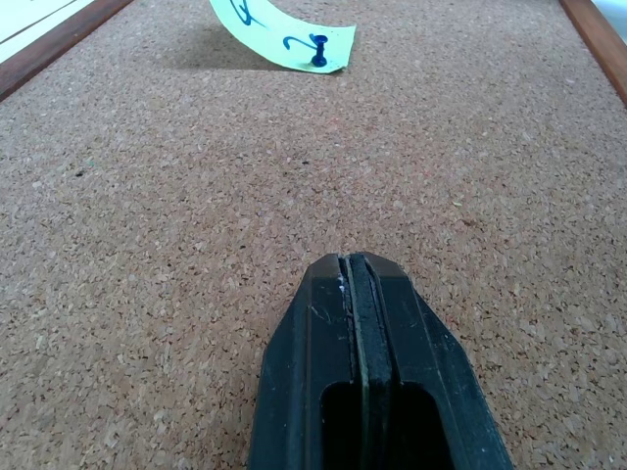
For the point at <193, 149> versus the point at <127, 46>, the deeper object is the point at <127, 46>.
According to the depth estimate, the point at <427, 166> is 138 millimetres from the camera.
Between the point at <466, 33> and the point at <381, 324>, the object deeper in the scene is the point at <466, 33>.
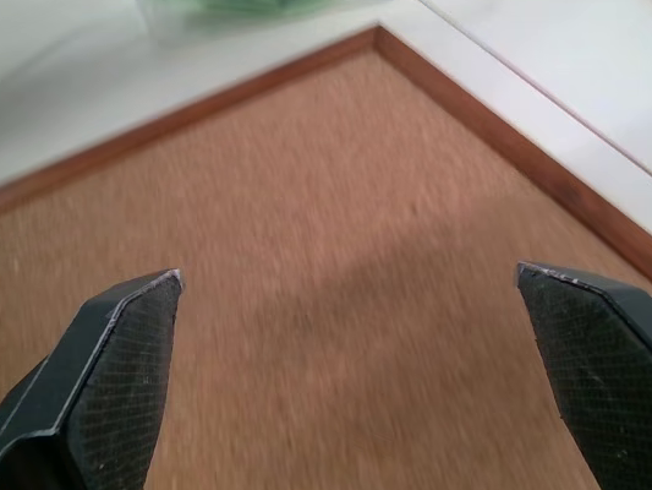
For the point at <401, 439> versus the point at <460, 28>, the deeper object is the point at <460, 28>.
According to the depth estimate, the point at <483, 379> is 179 millimetres from the camera.
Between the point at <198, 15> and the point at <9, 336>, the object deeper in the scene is the point at <198, 15>.
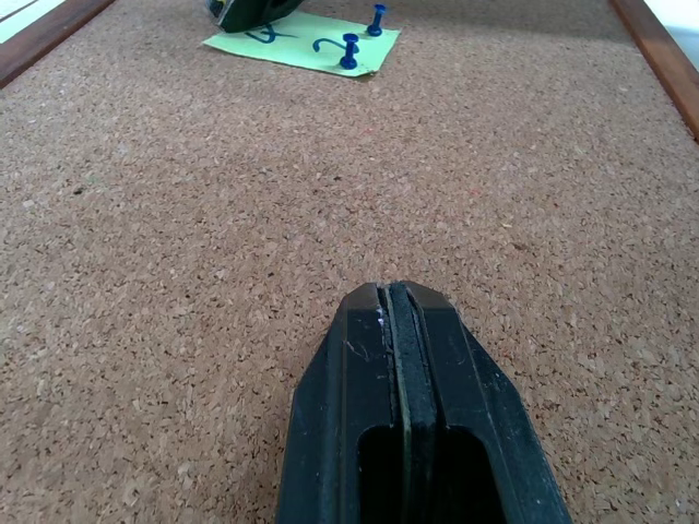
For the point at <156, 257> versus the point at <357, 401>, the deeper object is the point at <156, 257>.
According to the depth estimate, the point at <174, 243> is 117 millimetres from the camera.
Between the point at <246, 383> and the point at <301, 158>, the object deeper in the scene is the point at <301, 158>.
